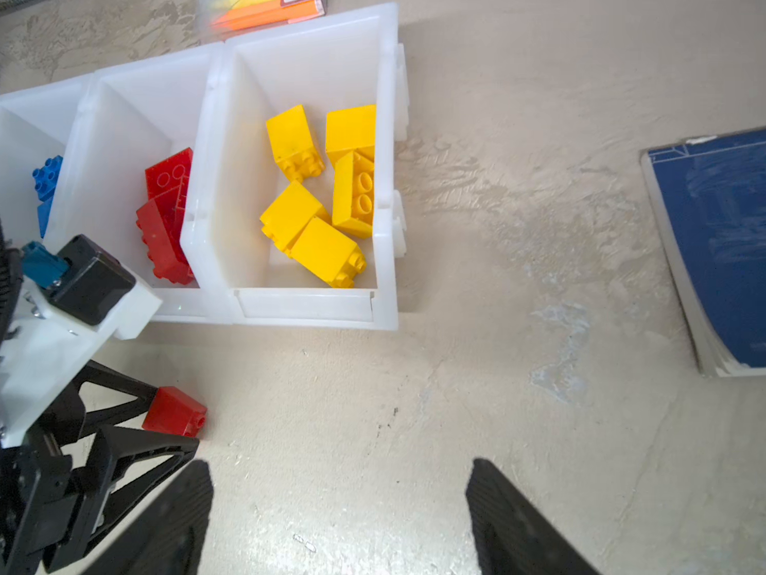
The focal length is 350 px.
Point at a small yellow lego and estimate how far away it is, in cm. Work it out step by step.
Location: (292, 144)
Opposite edges: (272, 153), (312, 138)
Apparent size = sqrt((312 - 272)^2 + (153 - 138)^2) = 43 px
Physical size ≈ 3.2 cm
Distance = focal length * physical size / apparent size = 350 * 3.2 / 43 = 26.0 cm
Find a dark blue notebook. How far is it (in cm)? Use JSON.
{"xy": [748, 186], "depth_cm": 19.6}
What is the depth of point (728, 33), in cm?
22.6
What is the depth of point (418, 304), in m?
0.244
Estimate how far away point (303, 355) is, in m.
0.260
